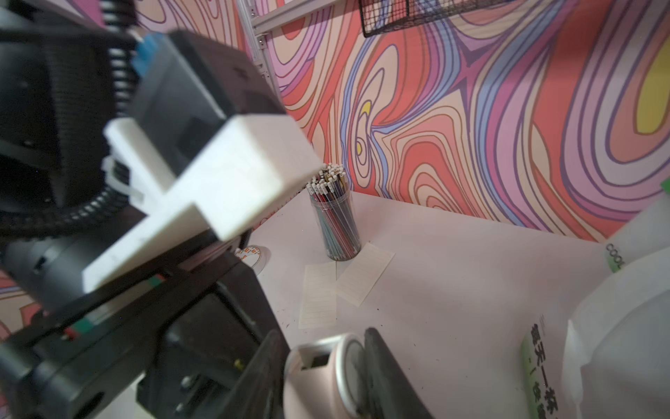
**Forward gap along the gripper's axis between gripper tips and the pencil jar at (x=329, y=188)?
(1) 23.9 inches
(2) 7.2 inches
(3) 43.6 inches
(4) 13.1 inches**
(4) 13.1 inches

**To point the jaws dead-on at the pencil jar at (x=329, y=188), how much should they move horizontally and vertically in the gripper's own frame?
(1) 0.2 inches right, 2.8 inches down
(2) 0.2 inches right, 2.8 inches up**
(1) 0.2 inches right, 2.8 inches down

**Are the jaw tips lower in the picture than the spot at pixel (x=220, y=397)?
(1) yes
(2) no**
(2) no

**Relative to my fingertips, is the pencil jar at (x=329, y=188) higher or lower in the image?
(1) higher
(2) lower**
(1) higher

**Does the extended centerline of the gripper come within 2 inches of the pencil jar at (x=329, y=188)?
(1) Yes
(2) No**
(2) No

